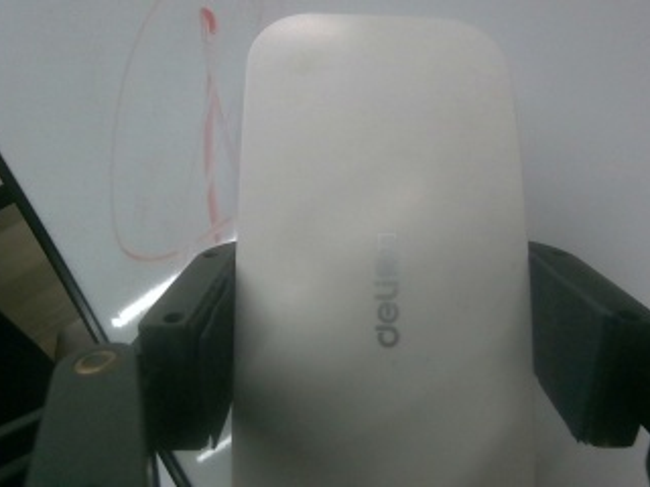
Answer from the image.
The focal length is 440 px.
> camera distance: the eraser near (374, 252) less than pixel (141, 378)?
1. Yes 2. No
2.
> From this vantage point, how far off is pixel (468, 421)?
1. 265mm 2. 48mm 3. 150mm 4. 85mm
4.
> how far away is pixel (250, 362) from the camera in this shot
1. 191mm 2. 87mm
2.
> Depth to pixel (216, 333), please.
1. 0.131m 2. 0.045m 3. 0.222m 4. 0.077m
4.
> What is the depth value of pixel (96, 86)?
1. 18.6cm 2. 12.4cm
2.
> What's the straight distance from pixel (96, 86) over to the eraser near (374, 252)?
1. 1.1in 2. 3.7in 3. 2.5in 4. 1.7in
2.
